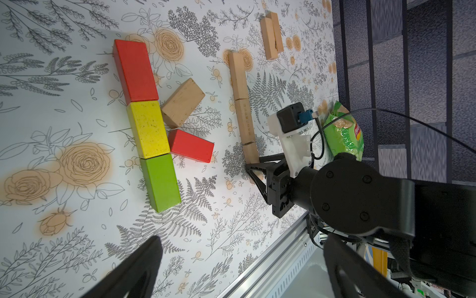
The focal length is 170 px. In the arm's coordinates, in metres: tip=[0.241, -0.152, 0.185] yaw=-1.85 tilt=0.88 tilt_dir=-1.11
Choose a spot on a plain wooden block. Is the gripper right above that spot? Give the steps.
Plain wooden block: at (187, 96)
Going straight down, the gripper lands at: (162, 201)
Gap right in the picture ≈ 0.025 m
Gap up in the picture ≈ 0.124 m
Picture right, in the arm's axes = (cos(yaw), sin(yaw)) = (cos(-1.85), sin(-1.85)) = (-0.276, -0.961)
Picture up, in the arm's axes = (-sin(yaw), cos(yaw)) = (0.961, -0.276)
Move = gap right · picture right + gap up · picture up = 0.025 · (-0.276, -0.961) + 0.124 · (0.961, -0.276) = (0.112, -0.058) m
Goal = tip + move = (0.241, -0.152) + (0.112, -0.058) = (0.353, -0.210) m
Distance to move = √(0.112² + (-0.058)²) = 0.126 m
Lined up (within 0.02 m)? 0.126 ≥ 0.02, so no
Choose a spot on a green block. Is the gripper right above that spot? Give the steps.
Green block: at (157, 167)
Going straight down, the gripper lands at: (162, 201)
Gap right in the picture ≈ -0.007 m
Gap up in the picture ≈ 0.039 m
Picture right, in the arm's axes = (cos(yaw), sin(yaw)) = (cos(-1.85), sin(-1.85)) = (-0.276, -0.961)
Picture up, in the arm's axes = (-sin(yaw), cos(yaw)) = (0.961, -0.276)
Move = gap right · picture right + gap up · picture up = -0.007 · (-0.276, -0.961) + 0.039 · (0.961, -0.276) = (0.039, -0.004) m
Goal = tip + move = (0.241, -0.152) + (0.039, -0.004) = (0.280, -0.156) m
Distance to move = √(0.039² + (-0.004)²) = 0.039 m
Lined up (within 0.02 m)? 0.039 ≥ 0.02, so no
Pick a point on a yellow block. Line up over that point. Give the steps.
Yellow block: at (144, 114)
Going straight down, the gripper lands at: (162, 201)
Gap right in the picture ≈ -0.024 m
Gap up in the picture ≈ 0.093 m
Picture right, in the arm's axes = (cos(yaw), sin(yaw)) = (cos(-1.85), sin(-1.85)) = (-0.276, -0.961)
Picture up, in the arm's axes = (-sin(yaw), cos(yaw)) = (0.961, -0.276)
Move = gap right · picture right + gap up · picture up = -0.024 · (-0.276, -0.961) + 0.093 · (0.961, -0.276) = (0.096, -0.003) m
Goal = tip + move = (0.241, -0.152) + (0.096, -0.003) = (0.337, -0.155) m
Distance to move = √(0.096² + (-0.003)²) = 0.096 m
Lined up to begin with (within 0.02 m)? 0.096 ≥ 0.02, so no
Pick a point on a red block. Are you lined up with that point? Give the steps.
Red block: at (129, 52)
Going straight down, the gripper lands at: (162, 201)
Gap right in the picture ≈ -0.040 m
Gap up in the picture ≈ 0.153 m
Picture right, in the arm's axes = (cos(yaw), sin(yaw)) = (cos(-1.85), sin(-1.85)) = (-0.276, -0.961)
Picture up, in the arm's axes = (-sin(yaw), cos(yaw)) = (0.961, -0.276)
Move = gap right · picture right + gap up · picture up = -0.040 · (-0.276, -0.961) + 0.153 · (0.961, -0.276) = (0.158, -0.004) m
Goal = tip + move = (0.241, -0.152) + (0.158, -0.004) = (0.399, -0.156) m
Distance to move = √(0.158² + (-0.004)²) = 0.158 m
Lined up (within 0.02 m)? 0.158 ≥ 0.02, so no
